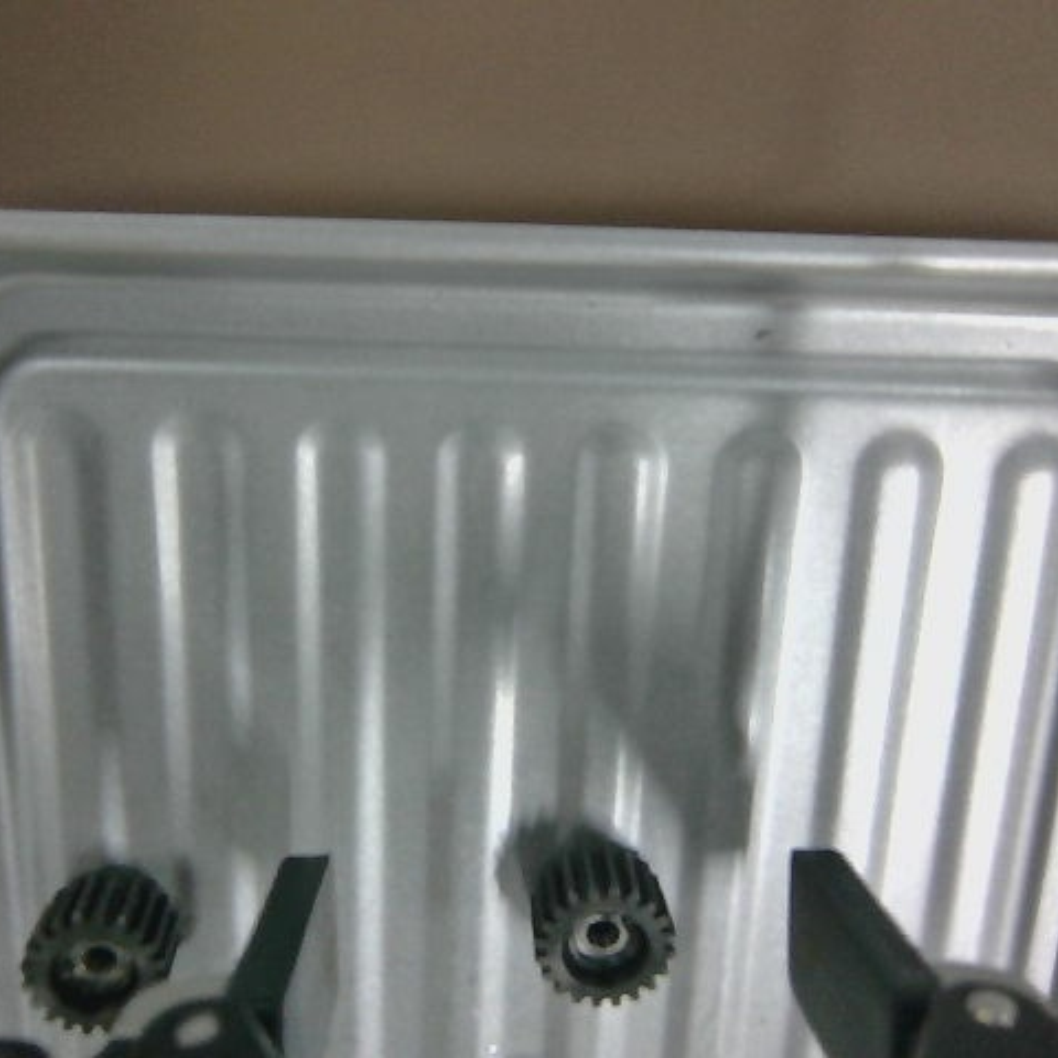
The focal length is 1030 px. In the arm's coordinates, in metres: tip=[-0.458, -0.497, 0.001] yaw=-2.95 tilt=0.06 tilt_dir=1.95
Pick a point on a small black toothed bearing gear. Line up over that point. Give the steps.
Small black toothed bearing gear: at (104, 942)
Going straight down, the gripper lands at: (558, 898)
Gap right in the image: about -0.067 m
Gap up in the image: about -0.001 m
Image right, in the arm's axes = (cos(yaw), sin(yaw)) = (cos(-2.95), sin(-2.95)) = (-0.982, -0.190)
Image up, in the arm's axes = (-sin(yaw), cos(yaw)) = (0.190, -0.982)
Move = gap right * image right + gap up * image up = -0.067 * (-0.982, -0.190) + (-0.001) * (0.190, -0.982) = (0.066, 0.014) m
New position = tip + move = (-0.458, -0.497) + (0.066, 0.014) = (-0.392, -0.483) m
Length of the move = sqrt(0.066^2 + 0.014^2) = 0.067 m
Lined up to begin with (within 0.02 m)? 0.067 >= 0.02, so no
